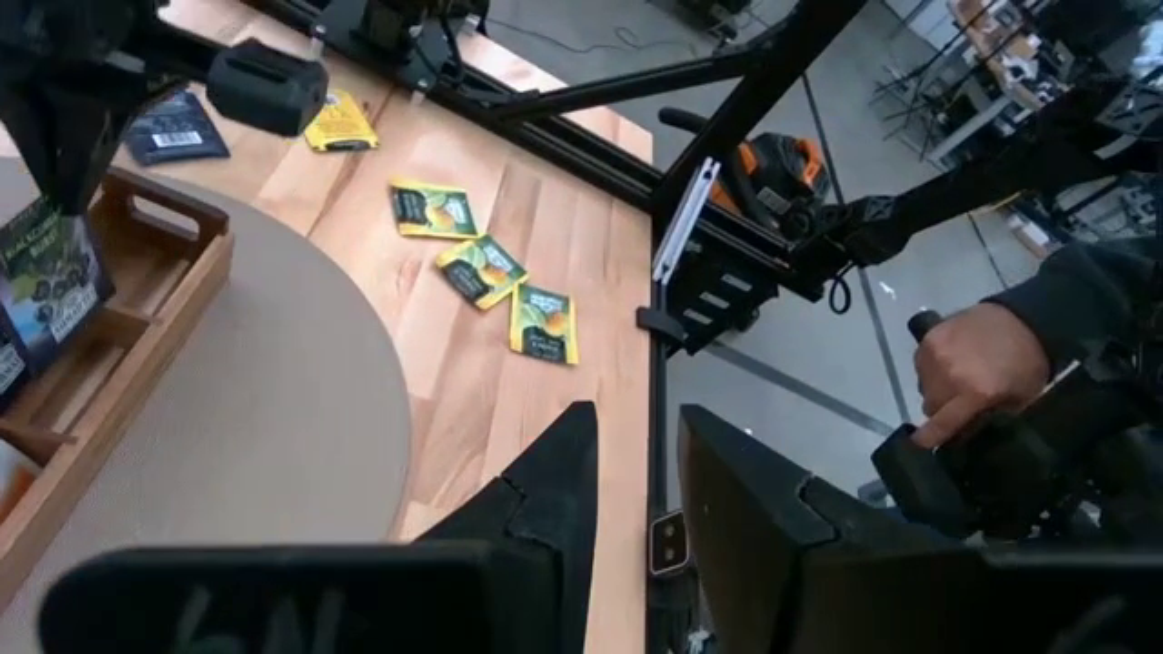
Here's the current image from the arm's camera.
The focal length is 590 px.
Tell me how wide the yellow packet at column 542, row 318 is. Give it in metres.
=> Something like 0.064 m.
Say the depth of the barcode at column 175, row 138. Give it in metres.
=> Around 0.454 m.
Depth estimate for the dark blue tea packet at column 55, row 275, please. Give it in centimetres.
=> Maybe 25.9 cm.
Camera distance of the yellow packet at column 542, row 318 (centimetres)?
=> Approximately 55.2 cm.
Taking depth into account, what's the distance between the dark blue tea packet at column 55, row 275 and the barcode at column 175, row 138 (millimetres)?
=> Close to 246 mm.
